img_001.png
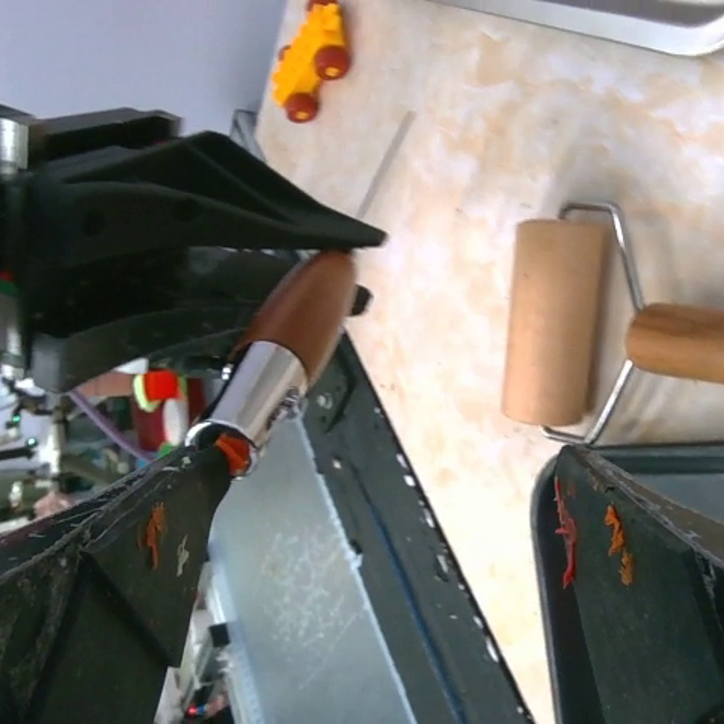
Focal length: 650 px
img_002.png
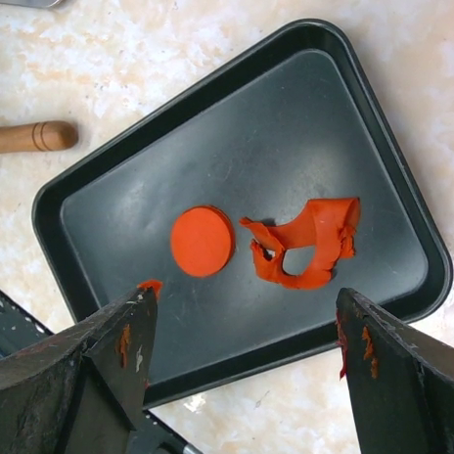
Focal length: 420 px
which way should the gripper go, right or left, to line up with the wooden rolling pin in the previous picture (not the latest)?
Right.

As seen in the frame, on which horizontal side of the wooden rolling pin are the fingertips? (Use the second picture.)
Right.

